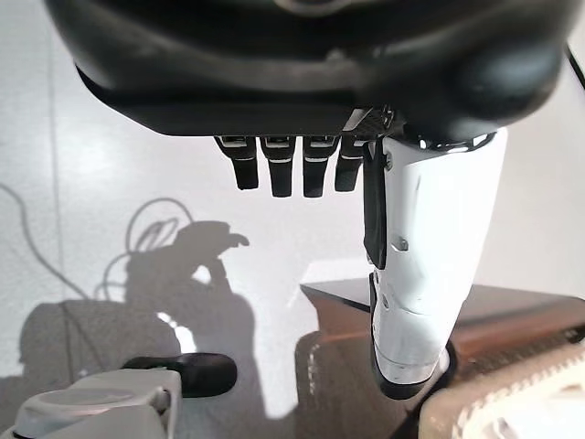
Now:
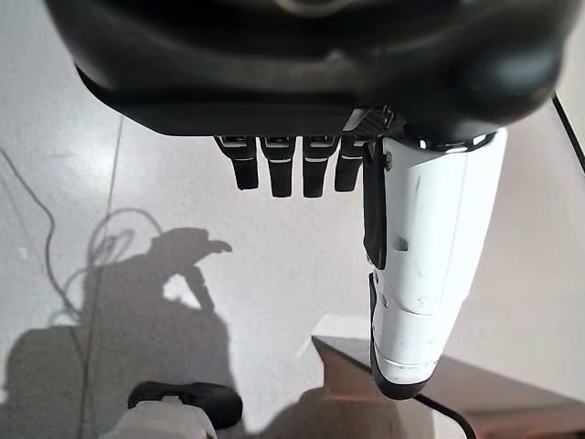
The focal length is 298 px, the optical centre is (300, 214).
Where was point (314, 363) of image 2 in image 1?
[307, 310]
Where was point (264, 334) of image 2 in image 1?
[251, 290]
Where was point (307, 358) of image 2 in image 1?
[298, 306]
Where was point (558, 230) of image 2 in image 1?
[551, 139]
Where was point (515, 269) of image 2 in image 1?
[508, 186]
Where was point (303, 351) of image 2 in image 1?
[293, 300]
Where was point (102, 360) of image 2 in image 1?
[88, 342]
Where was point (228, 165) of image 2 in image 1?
hidden
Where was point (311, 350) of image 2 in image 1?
[301, 298]
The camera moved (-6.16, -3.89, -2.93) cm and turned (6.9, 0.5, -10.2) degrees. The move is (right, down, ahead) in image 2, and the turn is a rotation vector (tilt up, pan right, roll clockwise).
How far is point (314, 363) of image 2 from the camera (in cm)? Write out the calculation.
In image 1: (307, 310)
Lens distortion: small
With the camera's turn undone = (307, 310) rotated by (-6.9, -0.5, 10.2) degrees = (283, 351)
Shift in x = 283 - 314 = -31 px
Pixels from centre = 283 - 300 = -17 px
Depth = (focal length * move right - pixels from centre * move ahead) / shift = (298 * (-6.16) - (-17) * (-2.93)) / (-31) = (-1835.68 - 49.81) / (-31) = -1885.49 / (-31) = 60.8 cm
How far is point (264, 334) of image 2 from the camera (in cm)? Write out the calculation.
In image 1: (251, 290)
Lens distortion: small
With the camera's turn undone = (251, 290) rotated by (-6.9, -0.5, 10.2) degrees = (230, 319)
Shift in x = 230 - 264 = -34 px
Pixels from centre = 230 - 300 = -70 px
Depth = (focal length * move right - pixels from centre * move ahead) / shift = (298 * (-6.16) - (-70) * (-2.93)) / (-34) = (-1835.68 - 205.1) / (-34) = -2040.78 / (-34) = 60.0 cm
